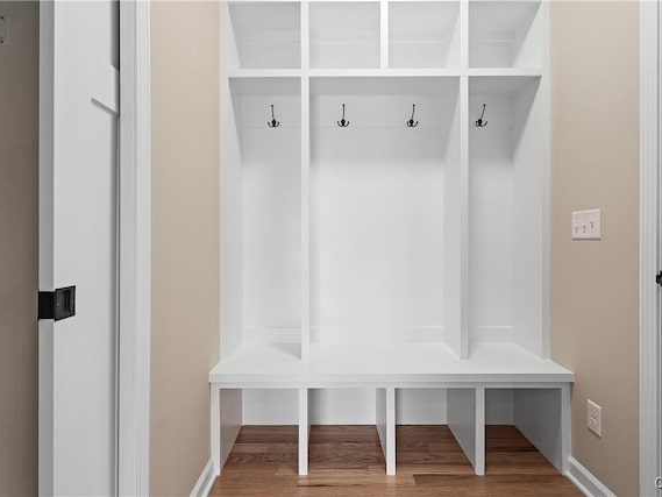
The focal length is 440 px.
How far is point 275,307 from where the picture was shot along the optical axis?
2.45 meters

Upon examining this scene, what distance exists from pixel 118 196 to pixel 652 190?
5.41 feet

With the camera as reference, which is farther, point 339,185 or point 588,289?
point 339,185

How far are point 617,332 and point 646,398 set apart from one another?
9.5 inches

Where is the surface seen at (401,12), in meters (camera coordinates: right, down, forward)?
(0.35, -1.17, 2.18)

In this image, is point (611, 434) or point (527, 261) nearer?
point (611, 434)

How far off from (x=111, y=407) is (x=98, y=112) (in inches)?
30.1

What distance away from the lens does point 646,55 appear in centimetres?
146

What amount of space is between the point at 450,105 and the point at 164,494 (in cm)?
207

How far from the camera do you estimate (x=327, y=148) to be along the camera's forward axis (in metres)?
2.45

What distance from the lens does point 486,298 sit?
97.1 inches

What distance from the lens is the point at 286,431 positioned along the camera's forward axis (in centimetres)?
237

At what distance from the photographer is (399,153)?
246 cm

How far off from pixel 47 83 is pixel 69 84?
7 cm

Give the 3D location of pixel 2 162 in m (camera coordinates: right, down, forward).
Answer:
(-0.66, -0.17, 0.88)

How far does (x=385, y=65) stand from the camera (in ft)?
6.89

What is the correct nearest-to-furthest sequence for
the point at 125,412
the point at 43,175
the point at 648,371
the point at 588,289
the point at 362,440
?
the point at 43,175 < the point at 125,412 < the point at 648,371 < the point at 588,289 < the point at 362,440

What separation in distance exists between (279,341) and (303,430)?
0.62m

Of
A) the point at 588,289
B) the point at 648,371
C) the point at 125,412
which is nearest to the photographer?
the point at 125,412

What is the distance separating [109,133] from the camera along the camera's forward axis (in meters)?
1.15

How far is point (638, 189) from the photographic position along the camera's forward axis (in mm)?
1496

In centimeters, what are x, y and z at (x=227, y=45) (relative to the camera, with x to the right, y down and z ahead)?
(-49, -96, 207)
